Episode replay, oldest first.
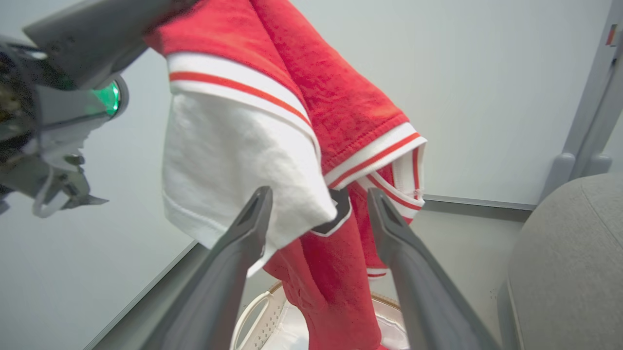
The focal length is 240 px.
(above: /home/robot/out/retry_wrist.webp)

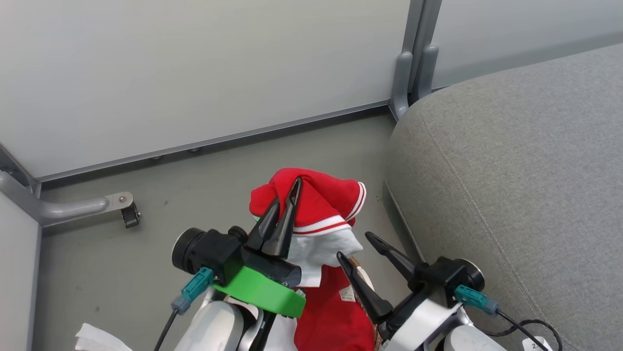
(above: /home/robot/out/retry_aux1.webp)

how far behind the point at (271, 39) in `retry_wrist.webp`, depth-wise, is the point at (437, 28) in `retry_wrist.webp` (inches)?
14.9 inches
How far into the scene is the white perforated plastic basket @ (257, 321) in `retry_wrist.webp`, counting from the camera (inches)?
17.2 inches
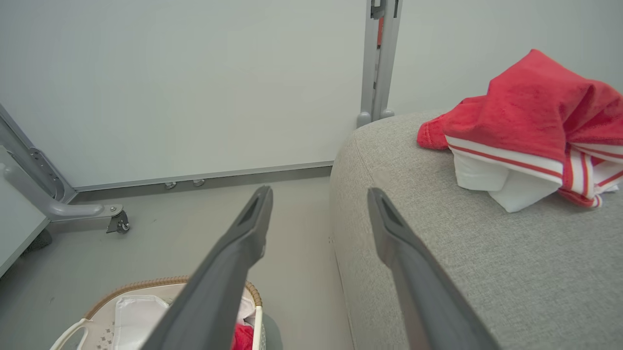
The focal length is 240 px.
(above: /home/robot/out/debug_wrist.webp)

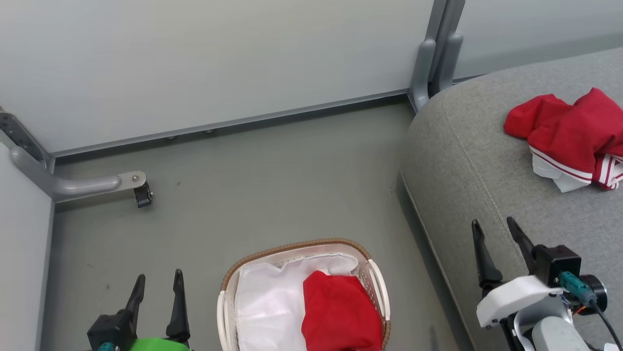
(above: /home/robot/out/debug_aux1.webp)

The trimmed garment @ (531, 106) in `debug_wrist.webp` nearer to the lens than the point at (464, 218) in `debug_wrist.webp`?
yes
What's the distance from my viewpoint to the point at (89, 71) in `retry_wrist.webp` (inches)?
3.7 inches
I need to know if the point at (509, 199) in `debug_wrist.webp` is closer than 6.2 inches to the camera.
no
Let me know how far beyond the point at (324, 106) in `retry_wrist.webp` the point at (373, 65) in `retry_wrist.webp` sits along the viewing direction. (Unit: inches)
18.1 inches
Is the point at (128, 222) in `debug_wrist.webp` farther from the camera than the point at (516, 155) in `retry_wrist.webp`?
yes
